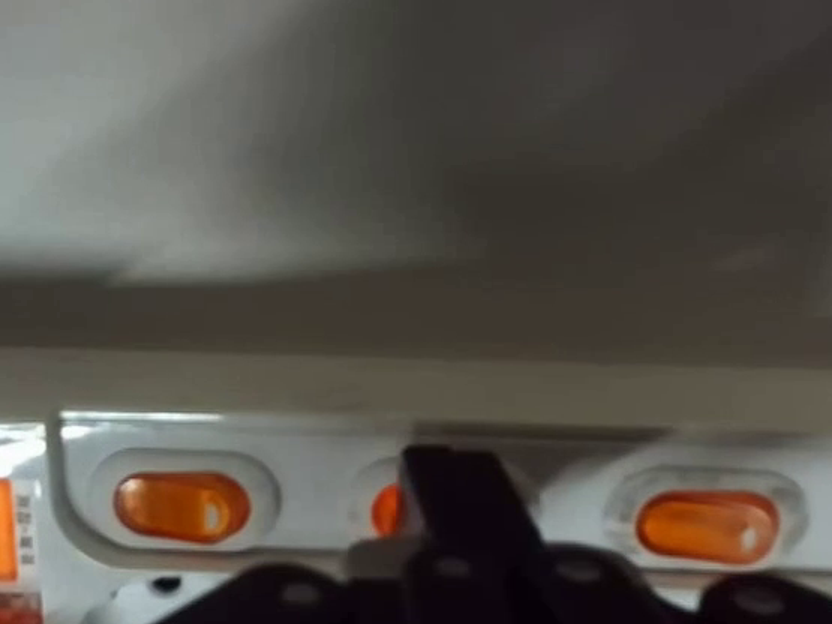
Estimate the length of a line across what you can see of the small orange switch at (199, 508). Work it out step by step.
Actual span ≈ 2.3 cm
Edges: (114, 508), (251, 508)
Span in the image = 251 - 114 = 137 px
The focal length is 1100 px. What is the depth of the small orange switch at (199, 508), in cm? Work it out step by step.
Depth = focal length * actual span / span in the image = 1100 * 2.3 / 137 = 18.5 cm
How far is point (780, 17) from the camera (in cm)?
18.2
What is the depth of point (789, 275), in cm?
19.8
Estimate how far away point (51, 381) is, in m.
0.19
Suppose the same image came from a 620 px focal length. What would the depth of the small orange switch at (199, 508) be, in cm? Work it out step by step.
Depth = focal length * actual span / span in the image = 620 * 2.3 / 137 = 10.4 cm
